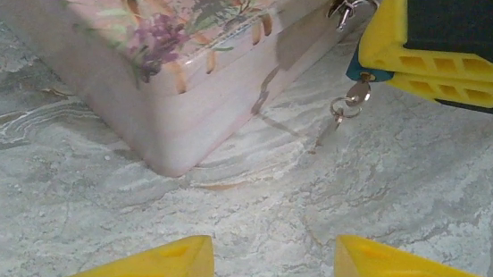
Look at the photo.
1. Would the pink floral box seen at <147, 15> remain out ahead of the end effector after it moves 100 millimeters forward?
no
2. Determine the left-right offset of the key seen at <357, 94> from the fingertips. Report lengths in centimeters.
Approximately 4.1 centimeters right.
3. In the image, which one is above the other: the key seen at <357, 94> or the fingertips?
The key seen at <357, 94> appears above the fingertips in the image.
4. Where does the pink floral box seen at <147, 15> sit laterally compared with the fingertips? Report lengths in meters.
Should be 0.043 meters left.
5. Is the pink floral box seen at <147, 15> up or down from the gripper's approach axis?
You'd move up.
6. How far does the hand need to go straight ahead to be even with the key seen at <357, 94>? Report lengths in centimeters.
Roughly 9.2 centimeters.
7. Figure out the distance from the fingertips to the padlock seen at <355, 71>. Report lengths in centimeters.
10.4 centimeters, roughly.
